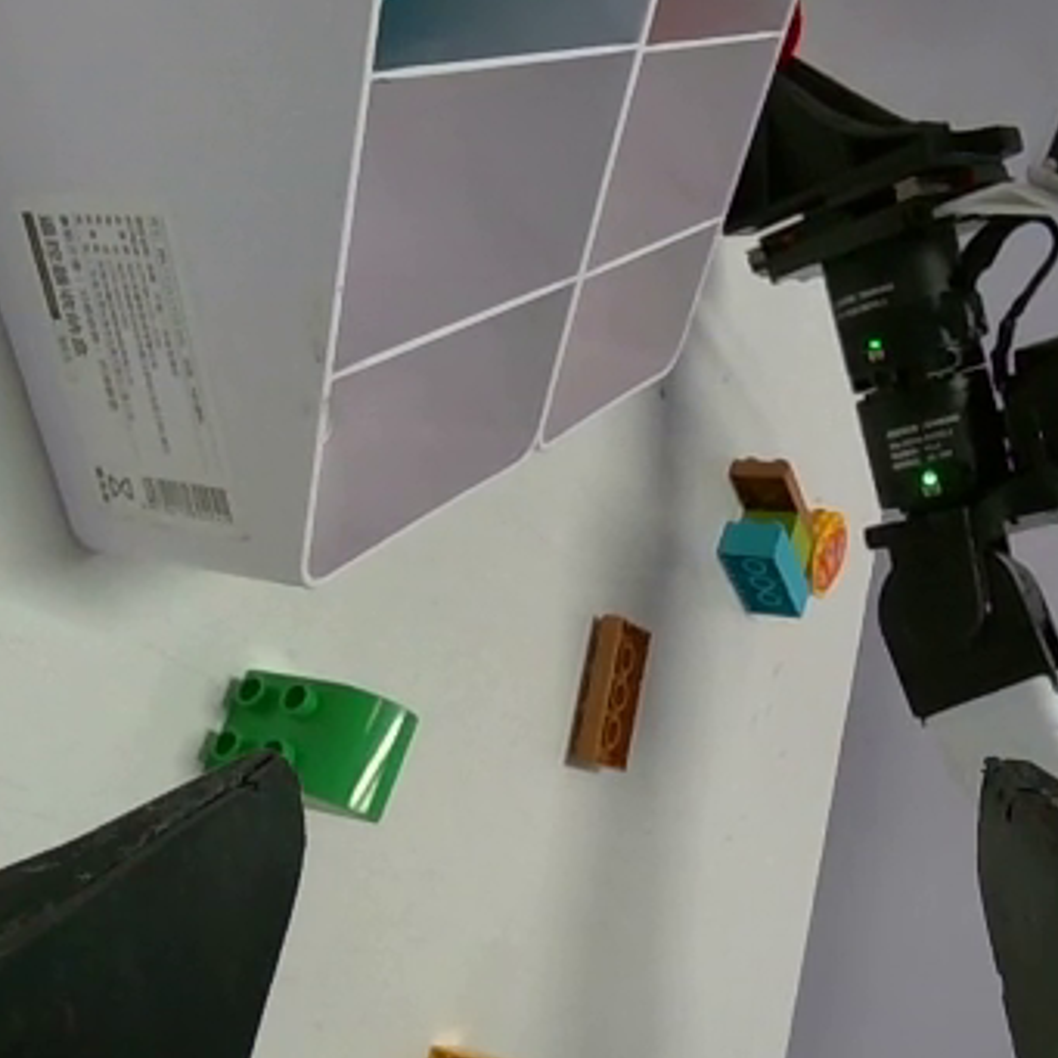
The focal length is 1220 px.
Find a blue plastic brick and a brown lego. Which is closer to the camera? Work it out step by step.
Blue plastic brick: pixel (758, 560), depth ≈ 63.5 cm
Brown lego: pixel (615, 665), depth ≈ 51.9 cm
Comparison: 51.9 < 63.5
Closer to the camera: brown lego
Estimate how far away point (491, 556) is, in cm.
44.6
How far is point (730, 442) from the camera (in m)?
0.639
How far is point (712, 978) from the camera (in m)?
0.699
